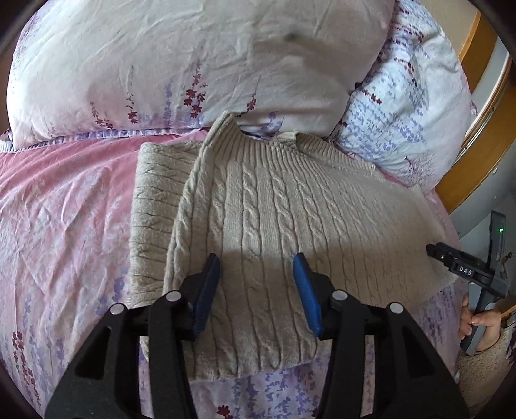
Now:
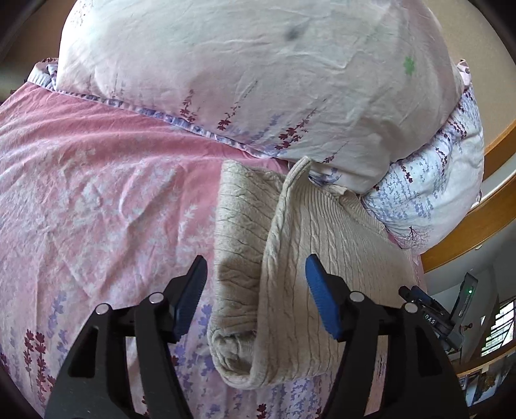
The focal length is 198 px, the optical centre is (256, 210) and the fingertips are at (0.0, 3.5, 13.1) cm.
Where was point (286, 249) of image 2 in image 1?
[203, 211]
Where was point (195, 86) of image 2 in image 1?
[91, 97]
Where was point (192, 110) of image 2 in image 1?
[102, 117]
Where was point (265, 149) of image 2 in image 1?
[186, 122]
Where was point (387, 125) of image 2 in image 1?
[297, 41]
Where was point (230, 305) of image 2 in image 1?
[138, 280]
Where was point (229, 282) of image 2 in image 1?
[138, 257]
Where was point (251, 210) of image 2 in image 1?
[160, 181]
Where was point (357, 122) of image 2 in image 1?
[253, 51]
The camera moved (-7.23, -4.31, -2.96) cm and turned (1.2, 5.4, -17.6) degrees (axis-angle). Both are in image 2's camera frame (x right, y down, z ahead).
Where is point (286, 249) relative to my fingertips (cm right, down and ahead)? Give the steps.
In image 1: (203, 211)
Lens distortion: small
Without the rotation = (203, 211) rotated by (-1.2, -5.4, 17.6) degrees = (184, 196)
Parallax in x = 184 - 286 = -102 px
Pixels from centre = 184 - 256 = -72 px
Depth = (focal length · move right - pixels from centre · move ahead) / parallax = (198 · (-7.23) - (-72) · (-2.96)) / (-102) = (-1431.54 - 213.12) / (-102) = -1644.66 / (-102) = 16.1 cm
Right of the camera = (x - centre x) · depth / focal length = (286 - 256) · 16.1 / 198 = 2.4 cm
Down from the camera = (y - centre y) · depth / focal length = (249 - 210) · 16.1 / 198 = 3.2 cm
Offset = (right, down, depth) - fingertips = (2.4, 3.2, 16.1) - (0.0, 3.5, 13.1) = (2.4, -0.3, 3.0) cm
Between the fingers? no
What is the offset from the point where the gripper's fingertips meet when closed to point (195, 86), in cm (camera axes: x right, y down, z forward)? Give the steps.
In image 1: (91, 97)
Lens distortion: too large to triangulate
Depth ≈ 12.9 cm
Right of the camera ≈ -4.8 cm
Down from the camera ≈ -9.8 cm
Offset = (right, down, depth) - fingertips = (-4.8, -9.8, 12.9) - (0.0, 3.5, 13.1) = (-4.8, -13.3, -0.2) cm
Between the fingers? no
